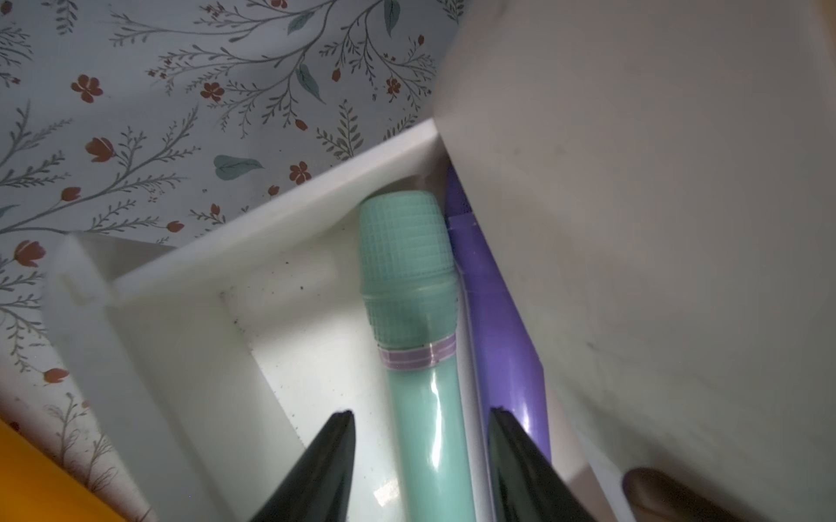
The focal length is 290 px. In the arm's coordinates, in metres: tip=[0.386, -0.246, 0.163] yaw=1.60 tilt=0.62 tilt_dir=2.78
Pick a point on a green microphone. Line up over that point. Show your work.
Green microphone: pixel (407, 271)
Where the gripper would land: (397, 392)
Error right in the image ≈ 0.001 m
Error up in the image ≈ 0.049 m
Image right, in the arm's axes = (cos(yaw), sin(yaw)) = (cos(1.60), sin(1.60)) = (-0.029, 1.000)
Image up, in the arm's axes = (-sin(yaw), cos(yaw)) = (-1.000, -0.029)
Move = error right × image right + error up × image up = 0.001 × (-0.029, 1.000) + 0.049 × (-1.000, -0.029) = (-0.049, 0.000) m
Goal = tip + move = (0.386, -0.246) + (-0.049, 0.000) = (0.337, -0.246) m
Length of the move = √((-0.049)² + 0.000²) = 0.049 m
Lined up before moving (within 0.02 m)? 0.049 ≥ 0.02, so no
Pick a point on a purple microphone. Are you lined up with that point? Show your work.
Purple microphone: pixel (493, 325)
Where the gripper would land: (397, 392)
Error right in the image ≈ 0.041 m
Error up in the image ≈ 0.027 m
Image right, in the arm's axes = (cos(yaw), sin(yaw)) = (cos(1.60), sin(1.60)) = (-0.029, 1.000)
Image up, in the arm's axes = (-sin(yaw), cos(yaw)) = (-1.000, -0.029)
Move = error right × image right + error up × image up = 0.041 × (-0.029, 1.000) + 0.027 × (-1.000, -0.029) = (-0.028, 0.040) m
Goal = tip + move = (0.386, -0.246) + (-0.028, 0.040) = (0.358, -0.206) m
Length of the move = √((-0.028)² + 0.040²) = 0.049 m
Lined up (within 0.02 m)? 0.049 ≥ 0.02, so no
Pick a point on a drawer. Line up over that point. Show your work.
Drawer: pixel (280, 212)
Where the gripper would land: (397, 392)
Error right in the image ≈ -0.042 m
Error up in the image ≈ 0.063 m
Image right, in the arm's axes = (cos(yaw), sin(yaw)) = (cos(1.60), sin(1.60)) = (-0.029, 1.000)
Image up, in the arm's axes = (-sin(yaw), cos(yaw)) = (-1.000, -0.029)
Move = error right × image right + error up × image up = -0.042 × (-0.029, 1.000) + 0.063 × (-1.000, -0.029) = (-0.062, -0.044) m
Goal = tip + move = (0.386, -0.246) + (-0.062, -0.044) = (0.324, -0.290) m
Length of the move = √((-0.062)² + (-0.044)²) = 0.076 m
Lined up before moving (within 0.02 m)? 0.076 ≥ 0.02, so no
